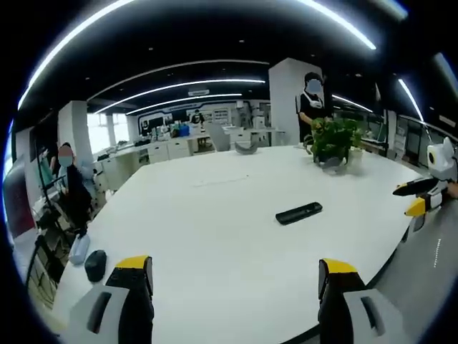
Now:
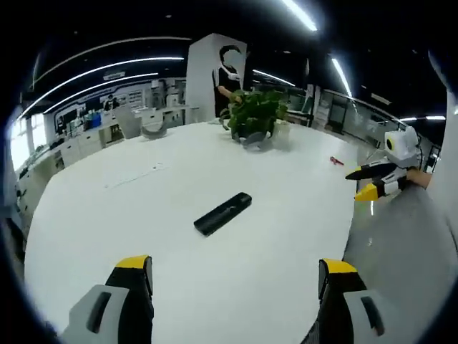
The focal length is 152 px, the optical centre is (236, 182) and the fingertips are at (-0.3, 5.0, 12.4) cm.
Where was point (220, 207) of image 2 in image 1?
[297, 208]
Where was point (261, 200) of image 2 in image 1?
[331, 210]
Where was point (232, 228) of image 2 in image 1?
[305, 225]
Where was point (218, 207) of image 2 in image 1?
[296, 208]
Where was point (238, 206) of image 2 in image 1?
[312, 210]
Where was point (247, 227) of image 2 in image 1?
[315, 226]
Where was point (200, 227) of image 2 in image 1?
[280, 218]
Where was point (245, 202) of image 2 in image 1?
[317, 209]
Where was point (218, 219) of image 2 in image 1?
[295, 216]
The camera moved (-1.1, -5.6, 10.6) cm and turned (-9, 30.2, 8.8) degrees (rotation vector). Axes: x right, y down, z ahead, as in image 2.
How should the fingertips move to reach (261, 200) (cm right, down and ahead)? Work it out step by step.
In image 1: (331, 210)
Lens distortion: too large to triangulate
Depth by eye ≈ 36.8 cm
Right of the camera = (x − centre x) × depth ÷ focal length = (261 − 236) × 36.8 ÷ 152 = 6.1 cm
Down from the camera = (y − centre y) × depth ÷ focal length = (200 − 182) × 36.8 ÷ 152 = 4.4 cm
Offset = (right, down, depth) − fingertips = (6.1, 4.4, 36.8) − (-0.3, 5.0, 12.4) = (6.4, -0.6, 24.4) cm
Would closing now pinch that exact spot? no
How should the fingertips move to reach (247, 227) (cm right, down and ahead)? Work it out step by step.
In image 1: (315, 226)
Lens distortion: too large to triangulate
Depth by eye ≈ 29.9 cm
Right of the camera ≈ 2.3 cm
Down from the camera ≈ 9.2 cm
Offset = (right, down, depth) − fingertips = (2.3, 9.2, 29.9) − (-0.3, 5.0, 12.4) = (2.6, 4.2, 17.5) cm
Would closing now pinch that exact spot? no
